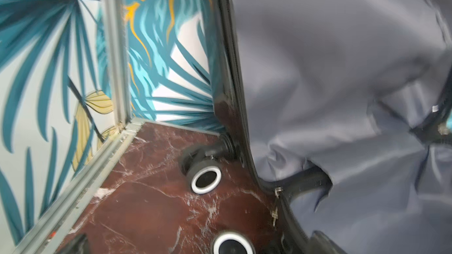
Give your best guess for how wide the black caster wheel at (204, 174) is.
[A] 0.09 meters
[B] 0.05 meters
B
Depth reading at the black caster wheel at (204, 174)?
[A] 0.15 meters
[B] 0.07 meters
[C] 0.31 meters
C
